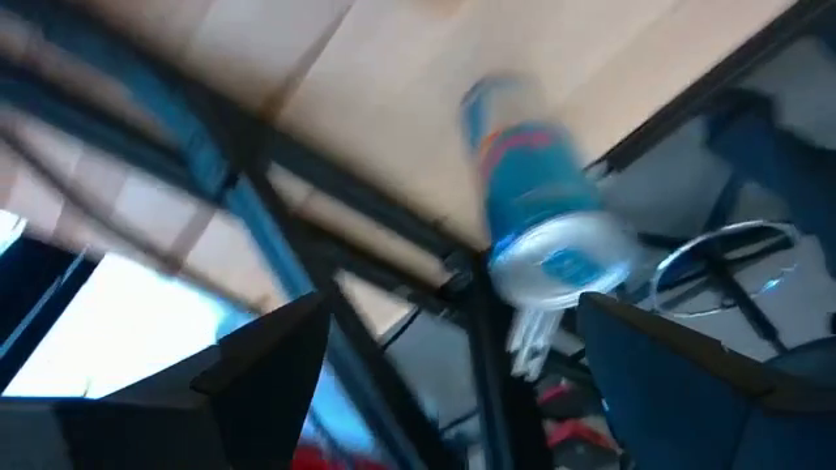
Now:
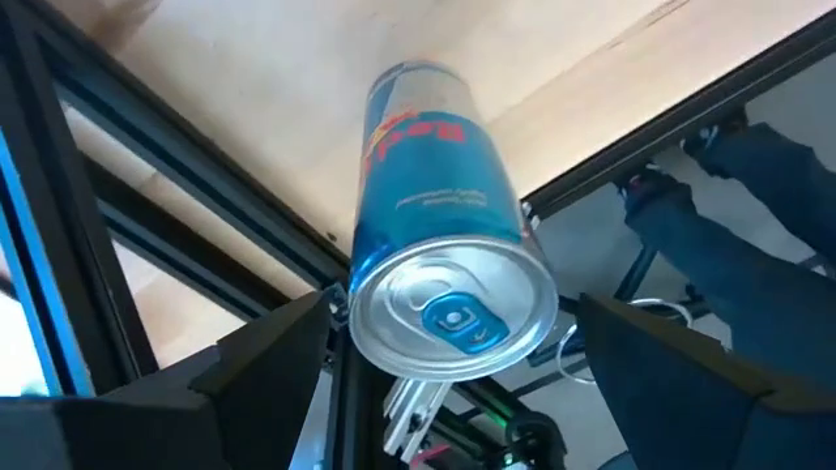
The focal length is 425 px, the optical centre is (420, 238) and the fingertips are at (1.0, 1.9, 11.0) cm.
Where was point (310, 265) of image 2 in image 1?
[431, 245]
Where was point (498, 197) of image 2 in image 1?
[583, 182]
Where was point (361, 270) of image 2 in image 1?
[500, 247]
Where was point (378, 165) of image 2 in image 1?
[493, 173]
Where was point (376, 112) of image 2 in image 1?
[474, 125]
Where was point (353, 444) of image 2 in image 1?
[493, 372]
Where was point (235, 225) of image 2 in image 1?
[364, 221]
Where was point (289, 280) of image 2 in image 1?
[411, 257]
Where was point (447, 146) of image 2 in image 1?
[540, 150]
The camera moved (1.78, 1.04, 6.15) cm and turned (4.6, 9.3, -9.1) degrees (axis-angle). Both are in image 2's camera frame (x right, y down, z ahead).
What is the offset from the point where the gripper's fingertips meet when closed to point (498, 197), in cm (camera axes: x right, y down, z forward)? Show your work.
Match in image 1: (583, 182)
Lens distortion: small
Without the rotation = (583, 182) rotated by (-4.6, -9.3, 9.1) degrees = (511, 238)
Shift in y = 238 - 197 = 41 px
Pixels from centre = 238 - 238 = 0 px
Depth = (focal length × move down - pixels from centre × move ahead) / shift = (425 × 1.04 - 0 × 6.15) / 41 = (442 - 0) / 41 = 442 / 41 = 10.8 cm
Right of the camera = (x - centre x) × depth / focal length = (498 - 420) × 10.8 / 425 = 2.0 cm
Down from the camera = (y - centre y) × depth / focal length = (197 - 238) × 10.8 / 425 = -1.0 cm
From the fingertips = (right, down, depth) - fingertips = (2.0, -1.0, 10.8) - (1.0, 1.9, 11.0) = (1.0, -2.9, -0.2) cm
Would the fingertips close on that exact spot? no
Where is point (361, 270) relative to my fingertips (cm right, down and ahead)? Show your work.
Match in image 1: (500, 247)
Lens distortion: small
Without the rotation = (500, 247) rotated by (-4.6, -9.3, 9.1) degrees = (426, 288)
Shift in x = 426 - 361 = 65 px
Pixels from centre = 426 - 420 = 6 px
Depth = (focal length × move right - pixels from centre × move ahead) / shift = (425 × 1.78 - 6 × 6.15) / 65 = (756.5 - 36.9) / 65 = 719.6 / 65 = 11.1 cm
Right of the camera = (x - centre x) × depth / focal length = (361 - 420) × 11.1 / 425 = -1.5 cm
Down from the camera = (y - centre y) × depth / focal length = (270 - 238) × 11.1 / 425 = 0.8 cm
From the fingertips = (right, down, depth) - fingertips = (-1.5, 0.8, 11.1) - (1.0, 1.9, 11.0) = (-2.5, -1.1, 0.1) cm
Would the fingertips close on that exact spot? maybe
